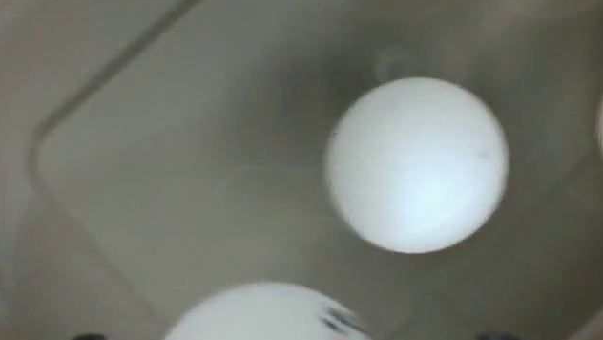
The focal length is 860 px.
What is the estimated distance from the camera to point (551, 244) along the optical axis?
0.703ft

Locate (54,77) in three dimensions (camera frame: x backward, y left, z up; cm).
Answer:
(-21.1, 6.1, 2.3)

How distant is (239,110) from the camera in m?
0.212

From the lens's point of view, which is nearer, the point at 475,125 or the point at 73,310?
the point at 475,125

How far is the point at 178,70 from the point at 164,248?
44 mm

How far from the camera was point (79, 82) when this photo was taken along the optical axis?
211 mm

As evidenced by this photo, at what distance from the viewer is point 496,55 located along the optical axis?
0.709 feet

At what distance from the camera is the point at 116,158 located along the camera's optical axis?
21.0 centimetres

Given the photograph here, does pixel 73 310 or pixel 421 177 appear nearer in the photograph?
pixel 421 177

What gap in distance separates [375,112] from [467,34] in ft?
0.145

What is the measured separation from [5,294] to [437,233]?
0.105 metres

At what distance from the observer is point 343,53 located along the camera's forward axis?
0.702 ft

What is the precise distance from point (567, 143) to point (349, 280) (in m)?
0.063

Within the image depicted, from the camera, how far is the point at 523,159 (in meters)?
0.215

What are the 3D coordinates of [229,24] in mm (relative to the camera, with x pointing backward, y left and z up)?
(-213, 18, 36)

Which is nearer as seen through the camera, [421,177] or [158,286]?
[421,177]

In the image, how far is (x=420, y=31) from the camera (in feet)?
0.706

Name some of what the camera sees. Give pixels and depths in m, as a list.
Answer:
- bin floor (158,141): 0.211 m
